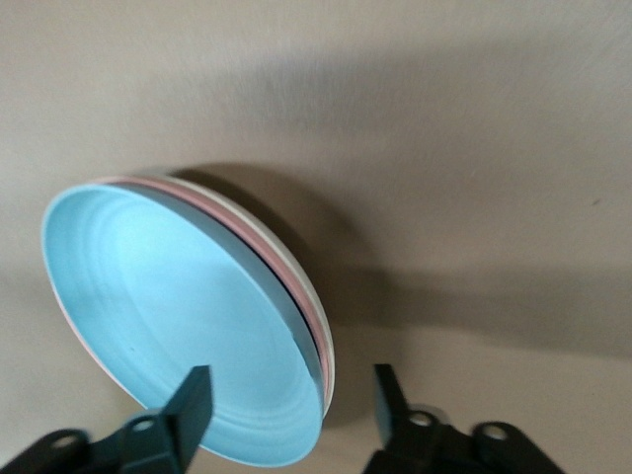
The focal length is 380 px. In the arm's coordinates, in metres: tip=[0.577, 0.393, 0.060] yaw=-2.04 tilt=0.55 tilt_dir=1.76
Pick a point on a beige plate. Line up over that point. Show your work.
Beige plate: pixel (328, 356)
Where the gripper would land: (315, 345)
Gap right in the picture ≈ 0.005 m
Gap up in the picture ≈ -0.008 m
Picture right, in the arm's axes = (cos(yaw), sin(yaw)) = (cos(-2.04), sin(-2.04)) = (-0.452, -0.892)
Picture up, in the arm's axes = (-sin(yaw), cos(yaw)) = (0.892, -0.452)
Move = gap right × picture right + gap up × picture up = 0.005 × (-0.452, -0.892) + (-0.008) × (0.892, -0.452) = (-0.009, -0.001) m
New position = tip + move = (0.577, 0.393) + (-0.009, -0.001) = (0.568, 0.392) m
Length of the move = √((-0.009)² + (-0.001)²) = 0.009 m
Lined up already (within 0.02 m)? 0.009 < 0.02, so yes
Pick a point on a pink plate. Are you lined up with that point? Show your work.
Pink plate: pixel (236, 220)
Where the gripper would land: (315, 345)
Gap right in the picture ≈ -0.034 m
Gap up in the picture ≈ 0.060 m
Picture right, in the arm's axes = (cos(yaw), sin(yaw)) = (cos(-2.04), sin(-2.04)) = (-0.452, -0.892)
Picture up, in the arm's axes = (-sin(yaw), cos(yaw)) = (0.892, -0.452)
Move = gap right × picture right + gap up × picture up = -0.034 × (-0.452, -0.892) + 0.060 × (0.892, -0.452) = (0.069, 0.003) m
New position = tip + move = (0.577, 0.393) + (0.069, 0.003) = (0.646, 0.396) m
Length of the move = √(0.069² + 0.003²) = 0.069 m
Lined up (within 0.02 m)? 0.069 ≥ 0.02, so no
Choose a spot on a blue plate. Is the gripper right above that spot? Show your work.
Blue plate: pixel (178, 326)
Where the gripper would land: (315, 345)
Gap right in the picture ≈ -0.107 m
Gap up in the picture ≈ -0.034 m, ignoring height (the point only appears above the landing spot because of the viewpoint)
Picture right, in the arm's axes = (cos(yaw), sin(yaw)) = (cos(-2.04), sin(-2.04)) = (-0.452, -0.892)
Picture up, in the arm's axes = (-sin(yaw), cos(yaw)) = (0.892, -0.452)
Move = gap right × picture right + gap up × picture up = -0.107 × (-0.452, -0.892) + (-0.034) × (0.892, -0.452) = (0.018, 0.111) m
New position = tip + move = (0.577, 0.393) + (0.018, 0.111) = (0.595, 0.504) m
Length of the move = √(0.018² + 0.111²) = 0.112 m
Lined up (within 0.02 m)? 0.112 ≥ 0.02, so no
